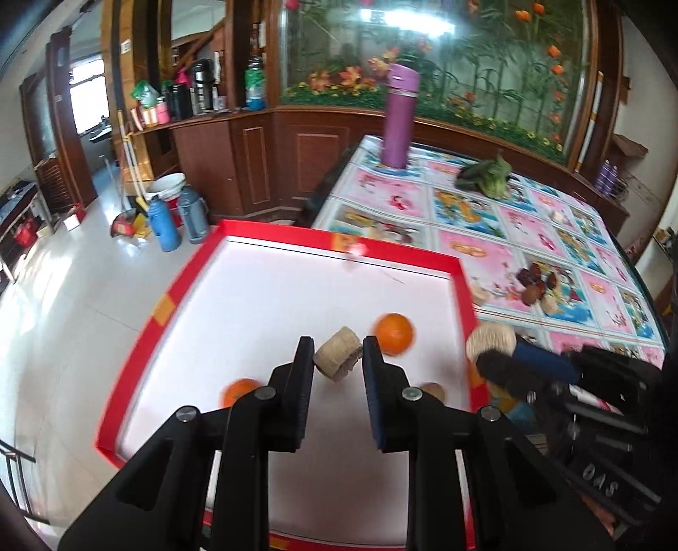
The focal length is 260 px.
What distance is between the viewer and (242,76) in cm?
103.4

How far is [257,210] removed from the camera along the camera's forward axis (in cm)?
155.2

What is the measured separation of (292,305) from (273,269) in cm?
4.8

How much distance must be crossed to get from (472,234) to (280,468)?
0.375 m

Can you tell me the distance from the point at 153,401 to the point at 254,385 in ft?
0.310

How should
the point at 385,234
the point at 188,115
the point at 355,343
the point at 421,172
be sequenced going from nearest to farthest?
the point at 355,343 → the point at 385,234 → the point at 421,172 → the point at 188,115

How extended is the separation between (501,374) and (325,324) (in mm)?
145

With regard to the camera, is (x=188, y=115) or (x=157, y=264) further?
(x=157, y=264)

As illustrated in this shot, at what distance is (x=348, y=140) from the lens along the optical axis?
1.227 m

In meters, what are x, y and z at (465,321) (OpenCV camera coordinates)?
(0.119, 0.038, 0.217)

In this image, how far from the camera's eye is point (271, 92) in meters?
1.101

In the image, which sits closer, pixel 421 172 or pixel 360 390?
pixel 360 390

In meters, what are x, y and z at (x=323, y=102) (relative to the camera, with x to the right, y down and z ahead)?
(-0.065, -0.927, 1.138)

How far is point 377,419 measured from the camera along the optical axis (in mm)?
73

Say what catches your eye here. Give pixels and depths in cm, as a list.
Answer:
- tall purple flask (401, 115): 42.5 cm
- red-rimmed tray (271, 232): 27.2 cm
- pale cut chunk (338, 354): 11.0 cm
- leafy green vegetable (487, 176): 42.1 cm

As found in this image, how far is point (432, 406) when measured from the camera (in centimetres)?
7.0

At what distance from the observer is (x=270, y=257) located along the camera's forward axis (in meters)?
0.266

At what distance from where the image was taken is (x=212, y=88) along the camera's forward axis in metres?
1.145
